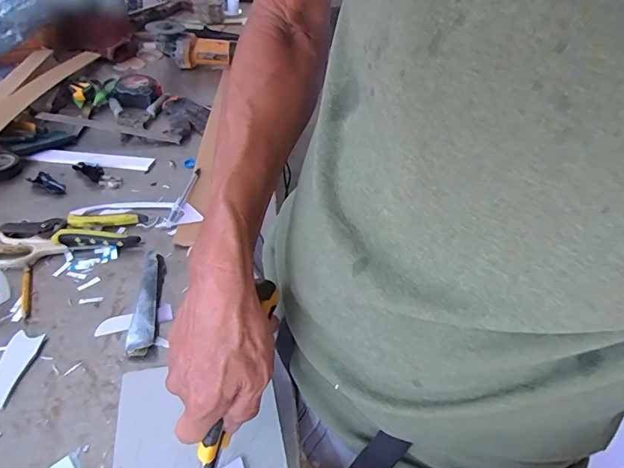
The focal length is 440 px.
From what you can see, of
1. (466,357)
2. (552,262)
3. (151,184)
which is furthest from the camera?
(151,184)

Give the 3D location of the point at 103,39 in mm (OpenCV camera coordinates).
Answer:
(-603, -561, 1225)

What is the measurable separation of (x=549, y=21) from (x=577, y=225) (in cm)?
7.5

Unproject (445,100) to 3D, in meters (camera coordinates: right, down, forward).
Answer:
(0.055, -0.055, 0.179)

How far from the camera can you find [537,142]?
0.520ft

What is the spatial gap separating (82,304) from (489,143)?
0.456m

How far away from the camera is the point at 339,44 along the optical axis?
0.289 metres

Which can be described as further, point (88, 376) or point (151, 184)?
point (151, 184)

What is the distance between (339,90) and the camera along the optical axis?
11.32 inches

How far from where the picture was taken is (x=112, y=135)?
0.767 meters

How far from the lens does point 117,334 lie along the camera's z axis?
17.54 inches

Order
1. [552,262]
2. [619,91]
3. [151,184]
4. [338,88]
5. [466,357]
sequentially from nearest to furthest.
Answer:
[619,91] < [552,262] < [466,357] < [338,88] < [151,184]

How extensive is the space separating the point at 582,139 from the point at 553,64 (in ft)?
0.089

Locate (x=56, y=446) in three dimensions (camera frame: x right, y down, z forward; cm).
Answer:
(-21.4, 17.8, 35.9)

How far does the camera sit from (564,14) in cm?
13.5

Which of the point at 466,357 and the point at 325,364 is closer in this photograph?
the point at 466,357

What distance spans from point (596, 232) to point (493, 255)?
0.041 m

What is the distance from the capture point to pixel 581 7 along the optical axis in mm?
132

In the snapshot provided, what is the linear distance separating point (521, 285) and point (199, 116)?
74.5 centimetres

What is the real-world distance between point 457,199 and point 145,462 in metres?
0.324

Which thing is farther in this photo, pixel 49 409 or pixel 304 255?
pixel 49 409

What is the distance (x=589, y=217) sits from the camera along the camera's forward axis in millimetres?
164

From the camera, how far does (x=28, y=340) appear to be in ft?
1.395
